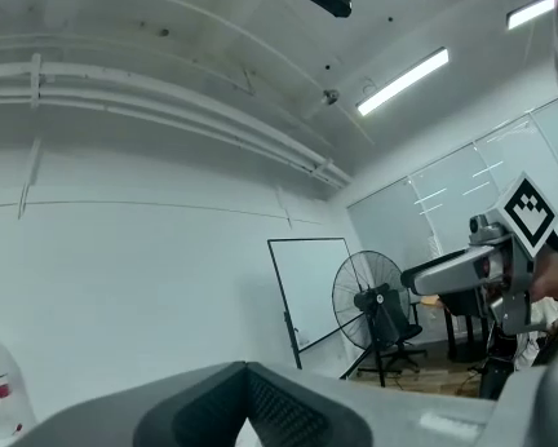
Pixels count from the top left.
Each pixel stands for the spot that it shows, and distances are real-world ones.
| Euclidean distance the spot at pixel column 344, row 138 to the spot at pixel column 87, row 203 | 3.68 m |
| sensor-to-spot at pixel column 302, row 277 distance | 1.57 m |
| farther item, the spot at pixel column 337, row 226 vs the spot at pixel column 289, row 274 | the spot at pixel column 337, row 226 |
| the spot at pixel column 87, row 203 depth from viewpoint | 0.92 m |
